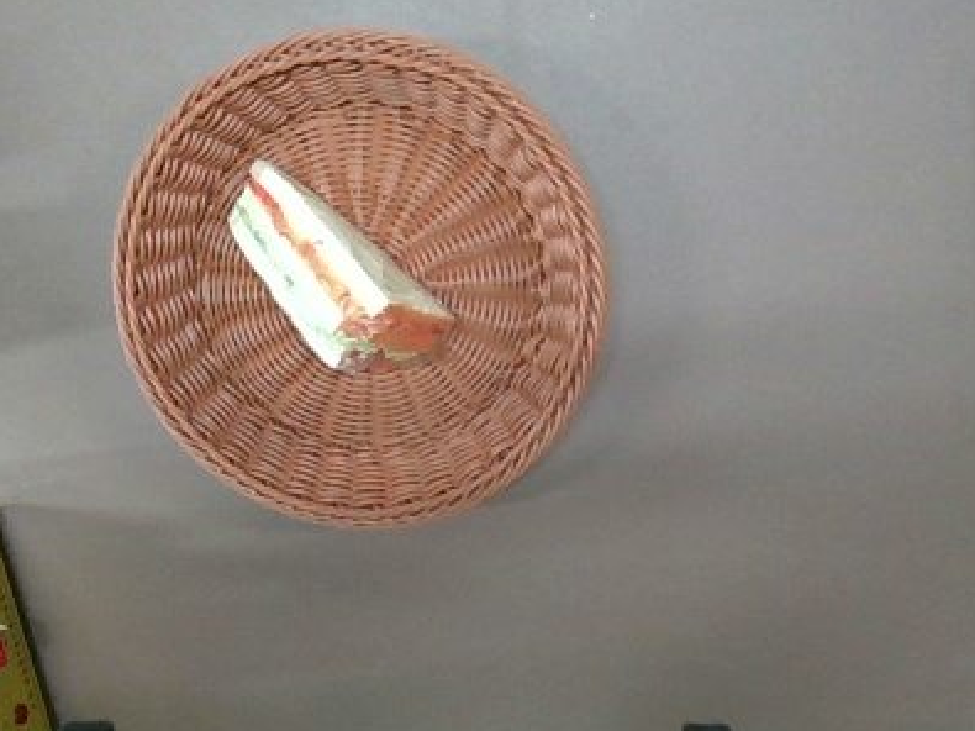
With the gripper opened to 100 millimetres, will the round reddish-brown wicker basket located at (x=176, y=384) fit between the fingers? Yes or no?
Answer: No
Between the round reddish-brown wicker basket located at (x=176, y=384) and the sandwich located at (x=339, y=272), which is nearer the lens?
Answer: sandwich
